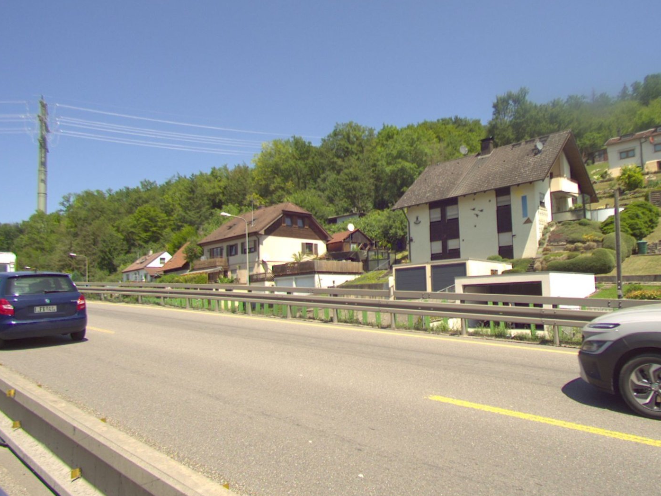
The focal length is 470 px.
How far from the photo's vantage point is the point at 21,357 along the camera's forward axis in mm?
8273

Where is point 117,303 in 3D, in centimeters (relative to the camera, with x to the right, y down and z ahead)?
(-402, 103, 927)

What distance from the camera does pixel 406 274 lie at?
31.8 m

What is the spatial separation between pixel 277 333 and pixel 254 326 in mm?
1605

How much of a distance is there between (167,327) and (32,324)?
16.0ft

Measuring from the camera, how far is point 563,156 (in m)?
38.6

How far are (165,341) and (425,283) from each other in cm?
2282

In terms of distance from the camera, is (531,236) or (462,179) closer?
(531,236)

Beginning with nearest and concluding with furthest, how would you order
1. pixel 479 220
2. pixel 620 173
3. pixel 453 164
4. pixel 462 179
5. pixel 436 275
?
pixel 436 275
pixel 479 220
pixel 462 179
pixel 453 164
pixel 620 173

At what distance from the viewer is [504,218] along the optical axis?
35.6m

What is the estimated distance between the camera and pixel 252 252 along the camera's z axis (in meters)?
50.2

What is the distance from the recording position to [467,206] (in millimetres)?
38159

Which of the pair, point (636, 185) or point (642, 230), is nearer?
point (642, 230)

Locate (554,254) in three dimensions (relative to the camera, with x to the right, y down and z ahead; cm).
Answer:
(1563, 45, 3181)

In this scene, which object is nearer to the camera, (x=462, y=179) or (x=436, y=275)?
(x=436, y=275)

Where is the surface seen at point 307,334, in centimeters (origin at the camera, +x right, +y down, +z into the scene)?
(-51, 191, 1072)

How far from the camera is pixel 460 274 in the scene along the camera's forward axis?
28.9m

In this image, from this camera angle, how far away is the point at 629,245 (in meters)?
30.5

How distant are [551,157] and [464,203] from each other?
24.1 ft

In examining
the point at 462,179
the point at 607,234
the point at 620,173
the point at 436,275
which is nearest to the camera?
the point at 436,275

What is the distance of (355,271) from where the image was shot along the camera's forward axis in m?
43.3

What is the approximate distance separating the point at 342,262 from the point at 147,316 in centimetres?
3118

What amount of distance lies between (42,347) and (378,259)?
36.9m
